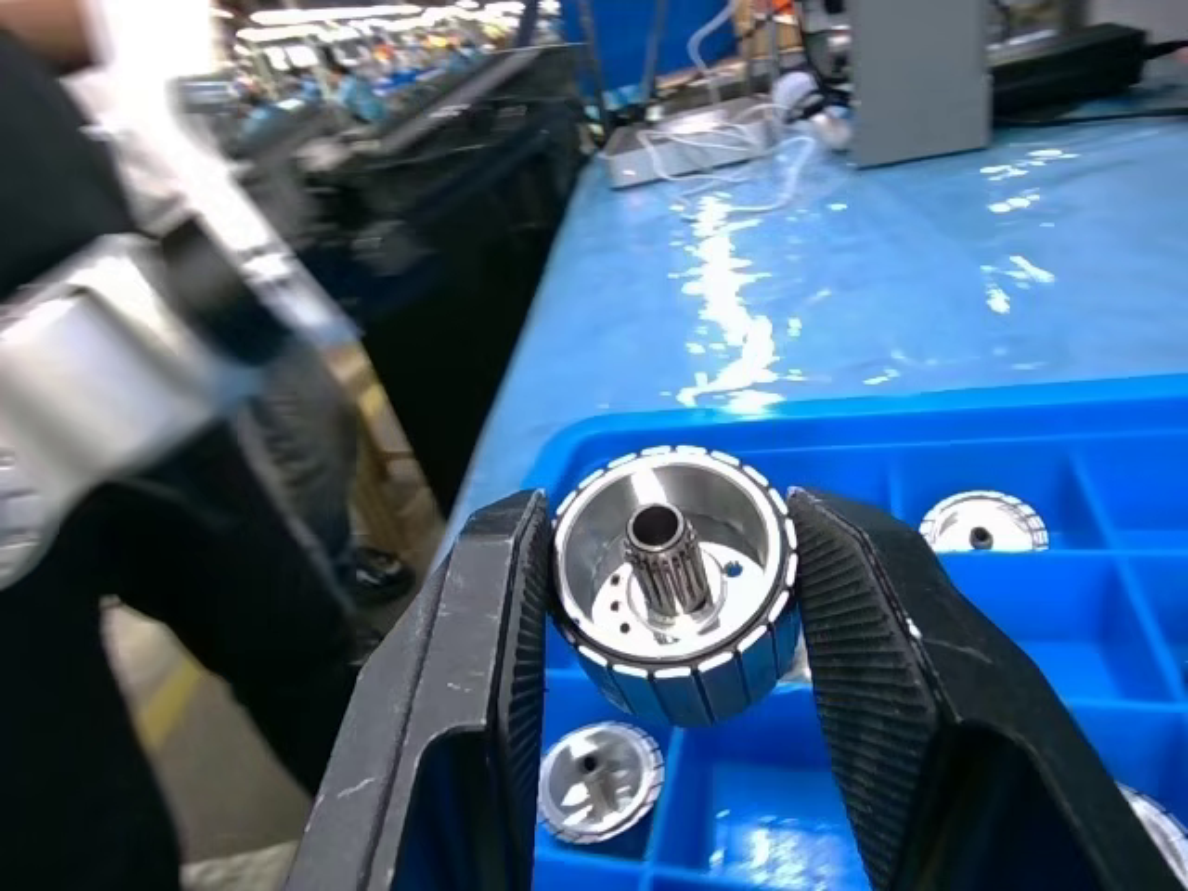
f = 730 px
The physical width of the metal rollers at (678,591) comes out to 29 mm.
